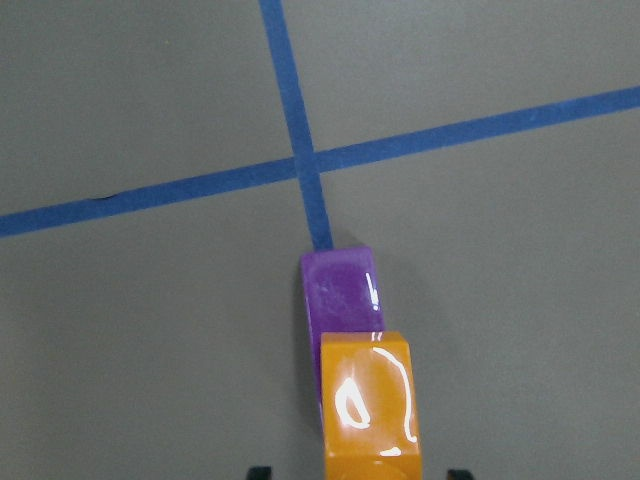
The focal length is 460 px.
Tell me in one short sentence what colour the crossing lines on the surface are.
The crossing lines are blue.
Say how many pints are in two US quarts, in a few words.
Four US pints.
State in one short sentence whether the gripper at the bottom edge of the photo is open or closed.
The gripper looks open, with its two tips apart.
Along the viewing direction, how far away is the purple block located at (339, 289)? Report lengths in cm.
19.6 cm
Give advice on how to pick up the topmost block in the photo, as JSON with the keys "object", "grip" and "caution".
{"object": "topmost block", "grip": "close the jaws gently on two opposite sides", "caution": "lift straight up so the block beneath it is not knocked"}
